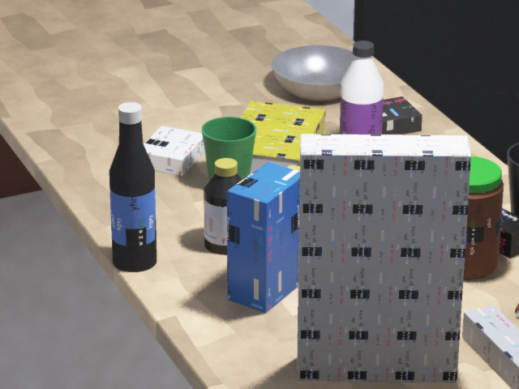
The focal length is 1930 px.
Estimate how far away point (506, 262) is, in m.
2.602
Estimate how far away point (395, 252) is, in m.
2.262
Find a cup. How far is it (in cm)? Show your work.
Pixel: (229, 143)
Endpoints: (204, 147), (253, 147)
Span in pixels = 253 - 204 = 49 px
Actual span ≈ 6.9 cm
Distance = focal length × actual span / span in pixels = 1930 × 6.9 / 49 = 271.8 cm
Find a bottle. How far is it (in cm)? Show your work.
Pixel: (132, 196)
Endpoints: (130, 102), (134, 271)
Span in pixels = √((134 - 130)² + (271 - 102)²) = 169 px
Actual span ≈ 23.6 cm
Distance = focal length × actual span / span in pixels = 1930 × 23.6 / 169 = 269.5 cm
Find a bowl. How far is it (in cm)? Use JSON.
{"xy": [312, 70], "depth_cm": 310.6}
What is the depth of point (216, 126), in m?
2.778
